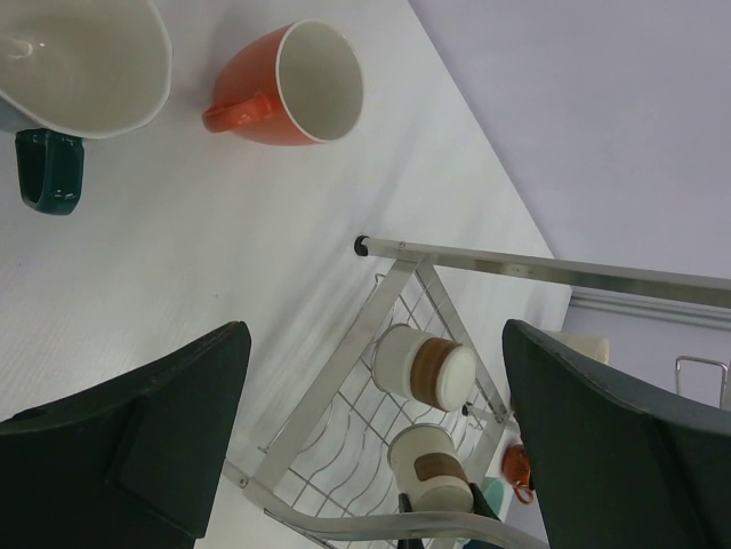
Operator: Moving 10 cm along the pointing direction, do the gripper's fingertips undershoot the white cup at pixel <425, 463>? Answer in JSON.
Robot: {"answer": false}
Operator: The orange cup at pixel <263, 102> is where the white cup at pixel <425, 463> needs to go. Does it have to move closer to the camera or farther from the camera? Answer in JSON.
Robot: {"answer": "closer"}
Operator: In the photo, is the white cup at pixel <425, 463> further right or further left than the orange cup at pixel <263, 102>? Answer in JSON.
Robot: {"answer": "right"}
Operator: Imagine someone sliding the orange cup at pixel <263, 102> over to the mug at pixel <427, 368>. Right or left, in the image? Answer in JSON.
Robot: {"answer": "right"}
